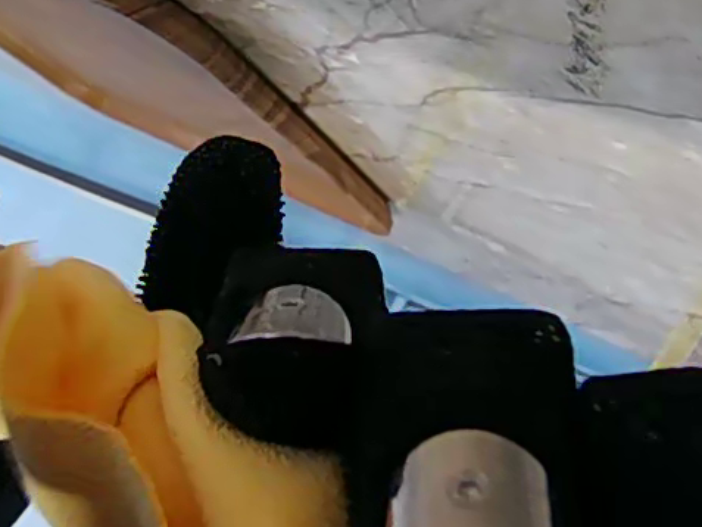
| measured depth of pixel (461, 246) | 44.3 centimeters |
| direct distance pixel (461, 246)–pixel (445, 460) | 38.5 centimeters |
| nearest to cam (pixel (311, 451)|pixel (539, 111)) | pixel (311, 451) |
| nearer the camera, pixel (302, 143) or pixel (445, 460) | pixel (445, 460) |
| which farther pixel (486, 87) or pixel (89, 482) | pixel (486, 87) |
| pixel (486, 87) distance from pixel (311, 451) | 16.3 centimeters |
